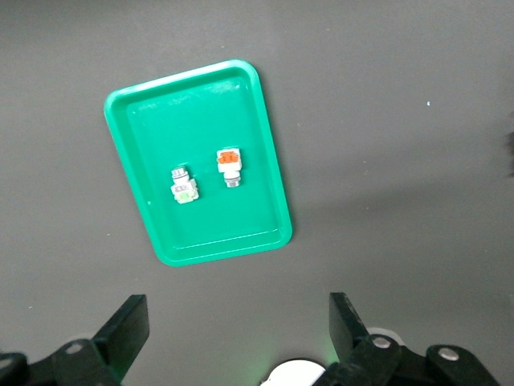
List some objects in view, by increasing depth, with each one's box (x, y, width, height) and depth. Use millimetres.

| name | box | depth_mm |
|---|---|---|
| white connector with orange | [217, 148, 25, 39] | 525 |
| green plastic tray | [104, 60, 188, 206] | 543 |

